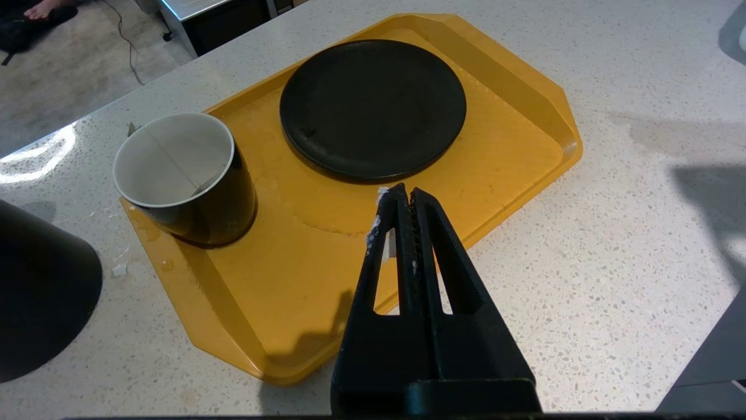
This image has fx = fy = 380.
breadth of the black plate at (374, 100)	200 millimeters.
